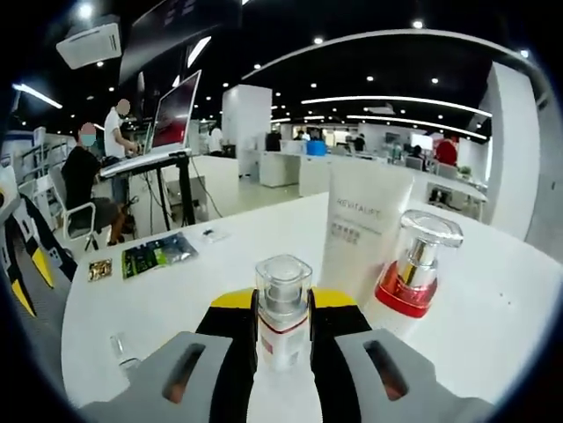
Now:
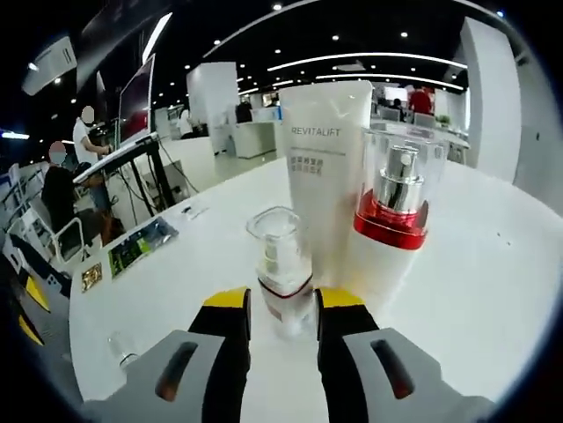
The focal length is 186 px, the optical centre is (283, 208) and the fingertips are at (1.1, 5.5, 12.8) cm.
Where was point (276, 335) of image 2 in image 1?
[268, 366]
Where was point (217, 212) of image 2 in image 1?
[238, 242]
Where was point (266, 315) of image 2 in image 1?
[259, 346]
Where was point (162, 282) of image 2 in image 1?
[174, 297]
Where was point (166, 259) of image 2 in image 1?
[180, 275]
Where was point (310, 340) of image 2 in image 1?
[301, 375]
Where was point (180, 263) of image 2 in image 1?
[196, 283]
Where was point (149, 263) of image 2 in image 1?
[163, 275]
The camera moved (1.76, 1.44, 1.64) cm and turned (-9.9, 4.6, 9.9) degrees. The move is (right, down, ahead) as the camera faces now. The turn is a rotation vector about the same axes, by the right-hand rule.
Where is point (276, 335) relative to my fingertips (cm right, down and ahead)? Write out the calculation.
Same point in image 1: (268, 366)
Lens distortion: too large to triangulate
Depth ~ 14.5 cm
Right of the camera ~ -0.6 cm
Down from the camera ~ 11.9 cm
Offset = (right, down, depth) - fingertips = (-0.6, 11.9, 14.5) - (1.1, 5.5, 12.8) = (-1.7, 6.4, 1.7) cm
Between the fingers? no
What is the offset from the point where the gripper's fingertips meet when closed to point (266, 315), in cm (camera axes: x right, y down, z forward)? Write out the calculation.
Same point in image 1: (259, 346)
Lens distortion: too large to triangulate
Depth ~ 16.4 cm
Right of the camera ~ -1.7 cm
Down from the camera ~ 10.8 cm
Offset = (right, down, depth) - fingertips = (-1.7, 10.8, 16.4) - (1.1, 5.5, 12.8) = (-2.8, 5.3, 3.6) cm
Between the fingers? no
